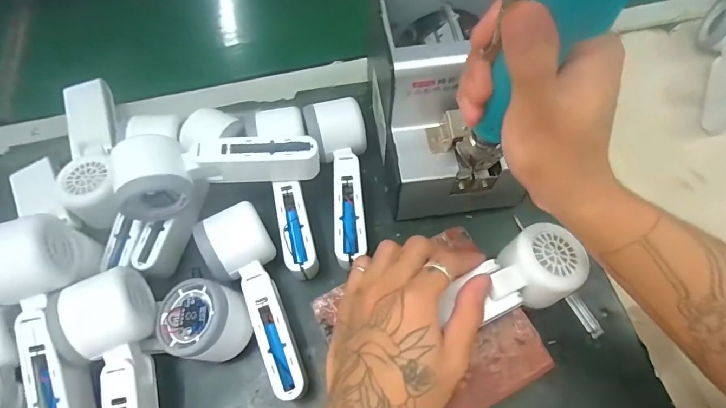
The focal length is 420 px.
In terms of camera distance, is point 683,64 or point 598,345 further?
point 683,64

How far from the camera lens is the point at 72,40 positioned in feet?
1.863

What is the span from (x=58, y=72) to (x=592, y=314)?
2.193 ft

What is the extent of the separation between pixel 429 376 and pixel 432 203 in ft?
0.613

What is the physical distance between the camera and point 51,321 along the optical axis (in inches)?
11.39

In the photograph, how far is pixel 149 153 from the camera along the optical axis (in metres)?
0.344

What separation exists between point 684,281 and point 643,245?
29mm

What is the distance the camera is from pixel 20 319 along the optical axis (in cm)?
29.1

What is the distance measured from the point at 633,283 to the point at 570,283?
0.050 metres

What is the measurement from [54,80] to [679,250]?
669 millimetres

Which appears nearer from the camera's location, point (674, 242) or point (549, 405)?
point (674, 242)

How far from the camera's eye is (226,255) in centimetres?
34.8

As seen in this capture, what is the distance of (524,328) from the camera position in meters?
0.325

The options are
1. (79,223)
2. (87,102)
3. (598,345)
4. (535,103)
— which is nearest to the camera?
(535,103)

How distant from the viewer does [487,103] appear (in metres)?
0.259

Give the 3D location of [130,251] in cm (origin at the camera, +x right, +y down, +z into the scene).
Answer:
(-19.8, 4.1, 36.2)

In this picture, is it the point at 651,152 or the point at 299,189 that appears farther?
the point at 651,152

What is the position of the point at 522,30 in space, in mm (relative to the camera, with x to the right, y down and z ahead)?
(71, -78, 190)

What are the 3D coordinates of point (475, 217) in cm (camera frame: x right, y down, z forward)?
(10.9, 1.3, 41.3)

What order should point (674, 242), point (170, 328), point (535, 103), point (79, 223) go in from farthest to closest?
1. point (79, 223)
2. point (170, 328)
3. point (674, 242)
4. point (535, 103)

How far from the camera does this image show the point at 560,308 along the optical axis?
1.202ft

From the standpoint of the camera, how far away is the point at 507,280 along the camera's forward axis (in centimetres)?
32.2

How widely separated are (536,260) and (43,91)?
1.938 ft
